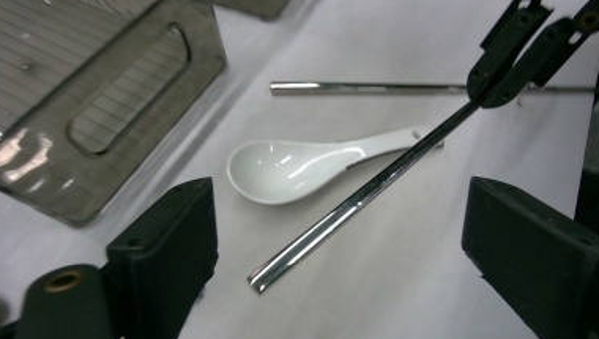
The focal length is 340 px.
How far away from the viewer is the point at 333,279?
0.180 metres

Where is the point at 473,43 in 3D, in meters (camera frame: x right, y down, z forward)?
(0.136, -0.098, 0.261)

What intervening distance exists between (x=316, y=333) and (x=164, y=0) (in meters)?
0.184

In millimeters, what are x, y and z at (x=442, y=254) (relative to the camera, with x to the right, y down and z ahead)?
(78, 47, 183)

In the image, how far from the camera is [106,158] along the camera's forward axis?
18.9 cm

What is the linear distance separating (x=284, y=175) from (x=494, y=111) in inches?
5.98

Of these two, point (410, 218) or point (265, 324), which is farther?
point (410, 218)

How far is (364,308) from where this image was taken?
172mm

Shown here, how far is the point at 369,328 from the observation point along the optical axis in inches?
6.59

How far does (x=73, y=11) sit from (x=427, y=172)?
1.011 feet

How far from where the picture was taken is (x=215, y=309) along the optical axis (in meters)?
0.175

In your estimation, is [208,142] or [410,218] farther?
[208,142]

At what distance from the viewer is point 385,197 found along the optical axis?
7.90 inches

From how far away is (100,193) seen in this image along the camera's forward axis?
19.6 cm

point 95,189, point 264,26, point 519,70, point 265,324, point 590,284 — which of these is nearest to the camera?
point 590,284

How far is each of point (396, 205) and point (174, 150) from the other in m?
0.143

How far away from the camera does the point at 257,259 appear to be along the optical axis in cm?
18.7

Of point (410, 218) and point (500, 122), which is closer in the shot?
point (410, 218)

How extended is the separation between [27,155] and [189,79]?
0.330ft

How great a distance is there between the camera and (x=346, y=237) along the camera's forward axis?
19.0 centimetres

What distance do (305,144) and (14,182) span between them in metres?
0.140

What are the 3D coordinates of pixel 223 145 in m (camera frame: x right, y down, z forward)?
(-0.049, -0.015, 0.223)

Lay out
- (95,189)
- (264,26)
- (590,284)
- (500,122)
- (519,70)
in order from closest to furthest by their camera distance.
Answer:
(590,284) < (519,70) < (95,189) < (500,122) < (264,26)
